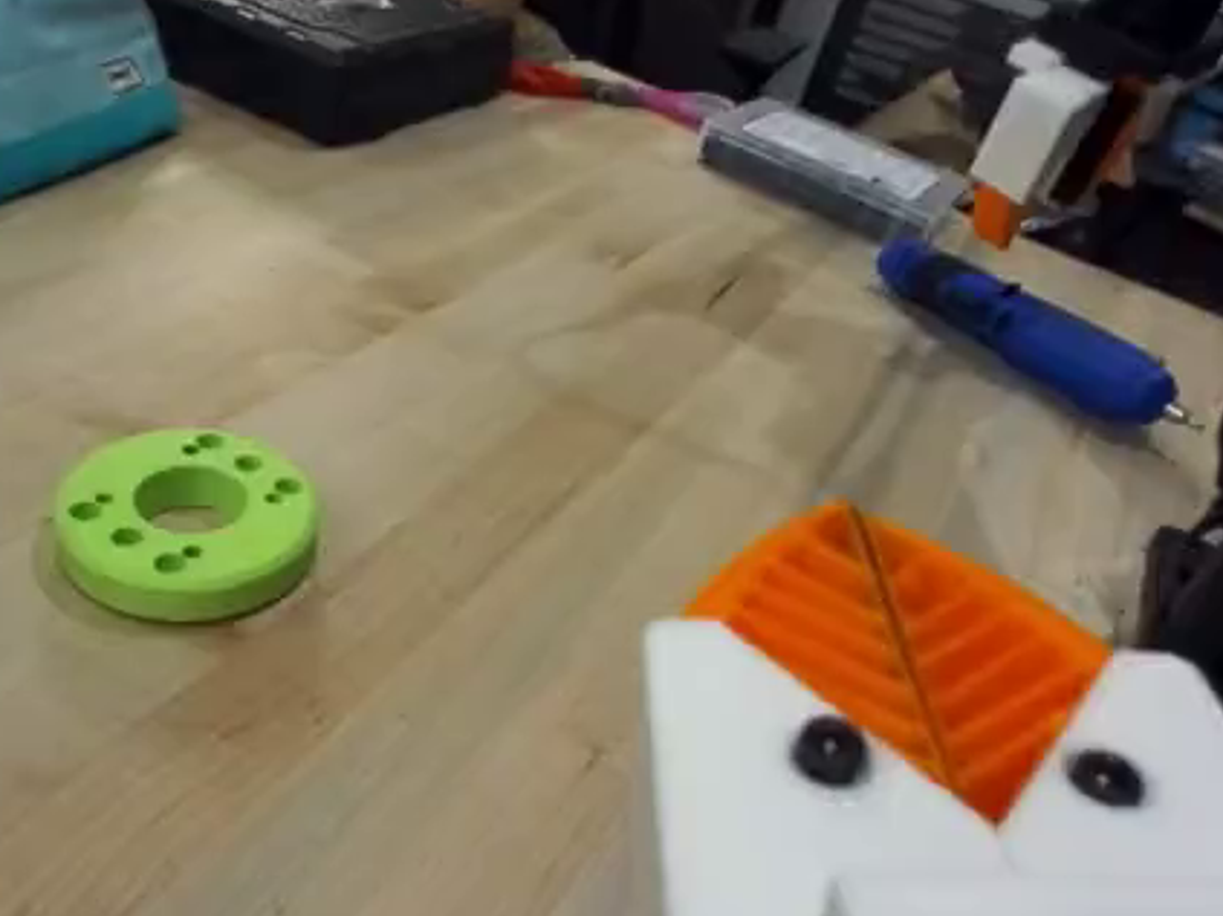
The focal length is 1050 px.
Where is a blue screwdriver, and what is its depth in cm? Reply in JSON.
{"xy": [1050, 345], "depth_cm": 64.7}
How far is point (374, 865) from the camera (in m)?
0.304
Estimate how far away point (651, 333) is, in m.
0.600
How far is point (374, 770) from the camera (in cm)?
32.9
